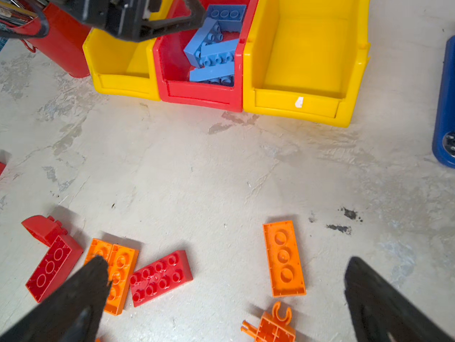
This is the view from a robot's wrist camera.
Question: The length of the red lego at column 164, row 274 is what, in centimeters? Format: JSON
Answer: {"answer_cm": 7.0}

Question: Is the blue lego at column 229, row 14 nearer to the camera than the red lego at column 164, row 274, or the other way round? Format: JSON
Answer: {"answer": "red lego"}

